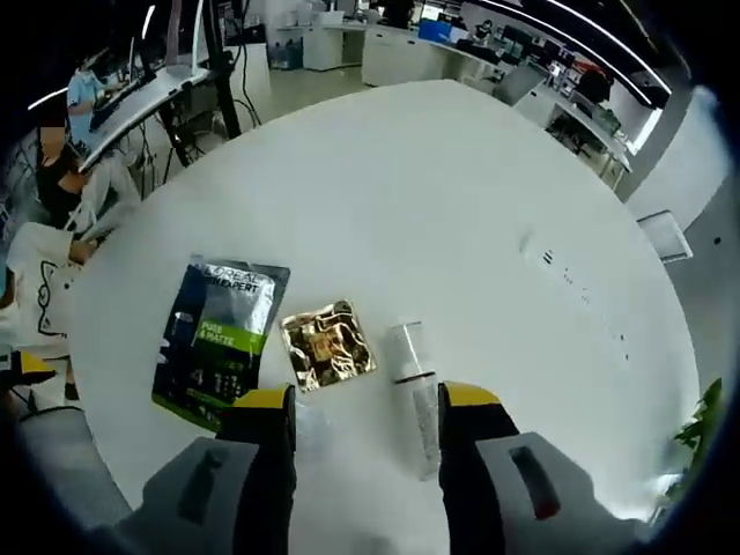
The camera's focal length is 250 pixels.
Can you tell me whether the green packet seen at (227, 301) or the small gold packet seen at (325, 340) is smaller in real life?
small gold packet
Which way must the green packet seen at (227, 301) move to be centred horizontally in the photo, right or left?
right
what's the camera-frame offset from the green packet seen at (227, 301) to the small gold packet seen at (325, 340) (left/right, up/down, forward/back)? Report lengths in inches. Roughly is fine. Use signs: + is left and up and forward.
(-4, -1, 0)
